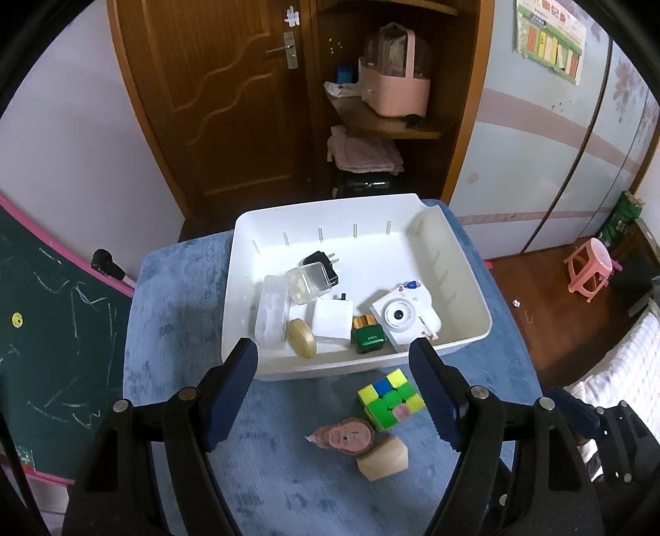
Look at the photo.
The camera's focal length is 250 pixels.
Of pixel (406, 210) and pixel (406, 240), pixel (406, 210) is higher.
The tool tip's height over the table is 20 cm.
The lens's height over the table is 33 cm.
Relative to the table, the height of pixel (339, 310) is 3 cm.
